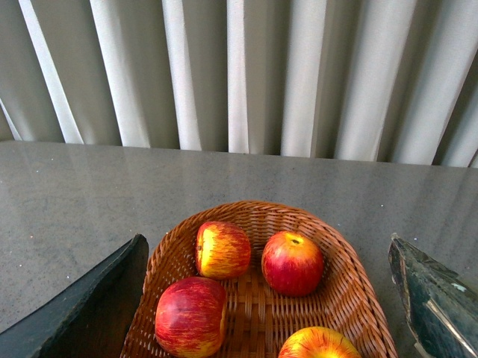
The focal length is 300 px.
Only counting the approach direction, the apple basket at pixel (263, 317) is forward of the fingertip plane by 131 millimeters.
Relative to where the jaws point in the wrist view, the apple basket at pixel (263, 317) is 221 millimeters down.
